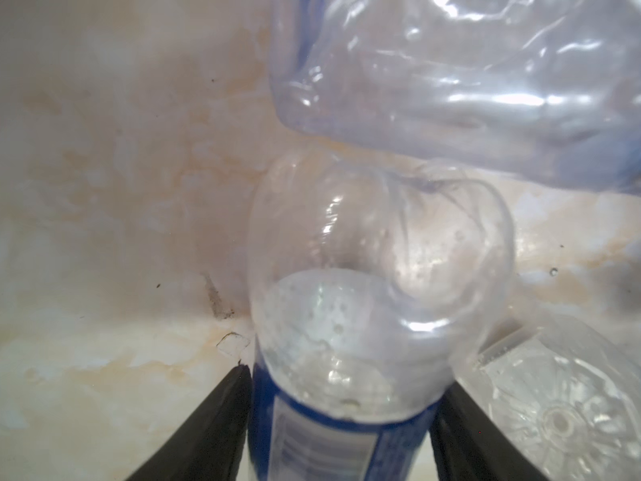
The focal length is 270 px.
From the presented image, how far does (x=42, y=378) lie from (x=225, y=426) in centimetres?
11.4

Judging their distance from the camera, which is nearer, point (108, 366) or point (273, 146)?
point (273, 146)

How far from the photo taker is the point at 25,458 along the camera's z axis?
0.498 feet

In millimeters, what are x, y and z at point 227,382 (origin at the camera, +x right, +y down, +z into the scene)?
(-28, 40, 85)

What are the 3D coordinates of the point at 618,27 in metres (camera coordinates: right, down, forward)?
(0.095, -0.063, 0.077)

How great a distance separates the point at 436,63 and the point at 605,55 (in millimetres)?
56

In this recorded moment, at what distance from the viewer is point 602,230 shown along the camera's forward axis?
0.103m

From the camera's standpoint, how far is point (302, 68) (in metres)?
0.085

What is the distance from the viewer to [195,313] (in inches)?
4.69

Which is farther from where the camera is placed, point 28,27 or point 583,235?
point 583,235

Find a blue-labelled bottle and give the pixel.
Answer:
(362, 292)

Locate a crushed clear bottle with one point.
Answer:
(487, 83)

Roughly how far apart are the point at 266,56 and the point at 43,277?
11.8cm

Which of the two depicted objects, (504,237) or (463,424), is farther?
(504,237)

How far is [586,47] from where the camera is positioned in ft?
0.260

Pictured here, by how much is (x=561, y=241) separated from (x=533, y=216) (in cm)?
1.8

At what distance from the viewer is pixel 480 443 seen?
0.061 meters

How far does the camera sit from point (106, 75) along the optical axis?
0.087m

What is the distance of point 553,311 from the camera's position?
118 mm
